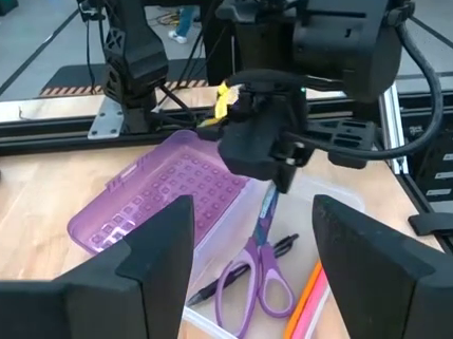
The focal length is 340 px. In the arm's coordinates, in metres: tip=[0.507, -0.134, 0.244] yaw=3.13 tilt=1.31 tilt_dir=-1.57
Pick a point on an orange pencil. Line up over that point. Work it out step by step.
Orange pencil: at (293, 321)
Going straight down, the gripper lands: below the picture
Offset right in the picture: about 0.042 m
Offset up in the picture: about 0.088 m
Picture right, in the arm's axes = (cos(yaw), sin(yaw)) = (cos(3.13), sin(3.13)) = (-1.000, 0.012)
Picture up, in the arm's axes = (-sin(yaw), cos(yaw)) = (-0.012, -1.000)
Move = offset right * picture right + offset up * picture up = 0.042 * (-1.000, 0.012) + 0.088 * (-0.012, -1.000) = (-0.043, -0.087) m
Target = tip + move = (0.507, -0.134) + (-0.043, -0.087) = (0.464, -0.221) m
Distance to move = sqrt((-0.043)^2 + (-0.087)^2) = 0.097 m
Lined up before moving (within 0.02 m)? 0.097 >= 0.02, so no
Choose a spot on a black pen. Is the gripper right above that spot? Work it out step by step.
Black pen: at (283, 245)
Going straight down, the gripper lands: below the picture
Offset right in the picture: about 0.044 m
Offset up in the picture: about 0.170 m
Picture right, in the arm's axes = (cos(yaw), sin(yaw)) = (cos(3.13), sin(3.13)) = (-1.000, 0.012)
Picture up, in the arm's axes = (-sin(yaw), cos(yaw)) = (-0.012, -1.000)
Move = offset right * picture right + offset up * picture up = 0.044 * (-1.000, 0.012) + 0.170 * (-0.012, -1.000) = (-0.046, -0.169) m
Target = tip + move = (0.507, -0.134) + (-0.046, -0.169) = (0.461, -0.303) m
Distance to move = sqrt((-0.046)^2 + (-0.169)^2) = 0.175 m
Lined up (within 0.02 m)? 0.175 >= 0.02, so no
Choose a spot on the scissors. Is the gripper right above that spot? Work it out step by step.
Scissors: at (256, 256)
Going straight down, the gripper lands: below the picture
Offset right in the picture: about 0.012 m
Offset up in the picture: about 0.145 m
Picture right, in the arm's axes = (cos(yaw), sin(yaw)) = (cos(3.13), sin(3.13)) = (-1.000, 0.012)
Picture up, in the arm's axes = (-sin(yaw), cos(yaw)) = (-0.012, -1.000)
Move = offset right * picture right + offset up * picture up = 0.012 * (-1.000, 0.012) + 0.145 * (-0.012, -1.000) = (-0.014, -0.145) m
Target = tip + move = (0.507, -0.134) + (-0.014, -0.145) = (0.493, -0.279) m
Distance to move = sqrt((-0.014)^2 + (-0.145)^2) = 0.146 m
Lined up (within 0.02 m)? 0.146 >= 0.02, so no
